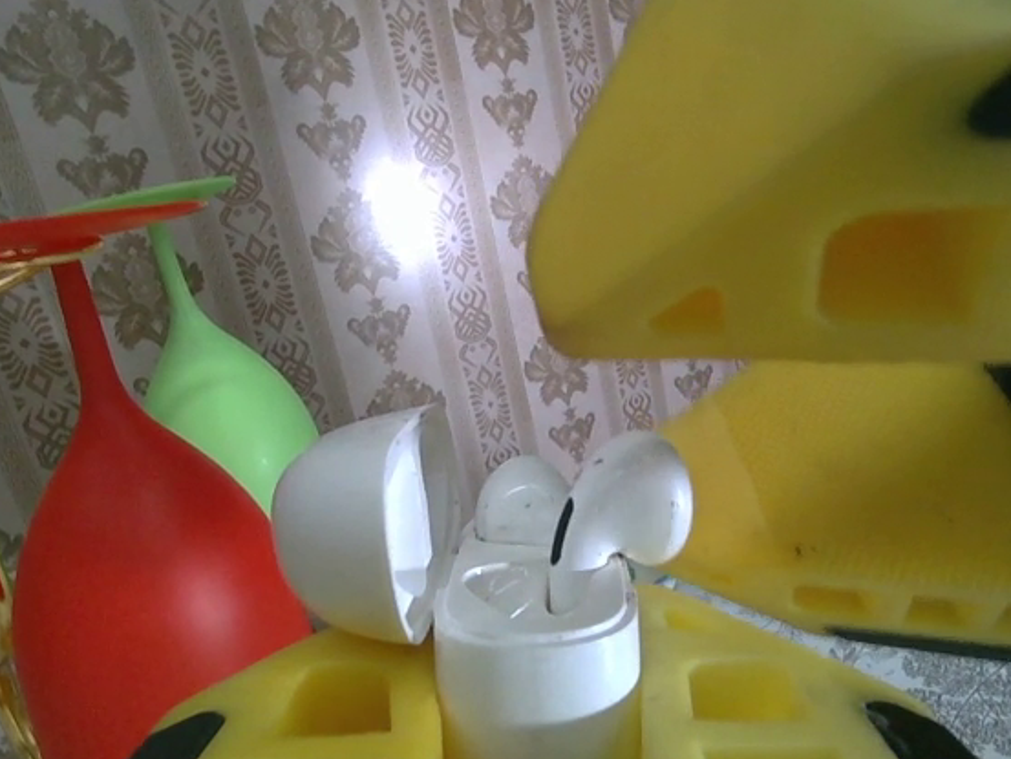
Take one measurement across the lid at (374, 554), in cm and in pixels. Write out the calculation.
Real span ≈ 2.2 cm
Edges: (353, 425), (389, 640)
Span in pixels = √((389 − 353)² + (640 − 425)²) = 218 px
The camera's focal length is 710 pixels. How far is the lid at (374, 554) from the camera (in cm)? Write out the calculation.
Distance from the camera = focal length × real span / span in pixels = 710 × 2.2 / 218 = 7.2 cm
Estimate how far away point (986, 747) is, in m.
0.359
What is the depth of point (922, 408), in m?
0.098
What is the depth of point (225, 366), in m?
0.310
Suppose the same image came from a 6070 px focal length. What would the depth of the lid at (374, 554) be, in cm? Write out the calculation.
Distance from the camera = focal length × real span / span in pixels = 6070 × 2.2 / 218 = 61.3 cm
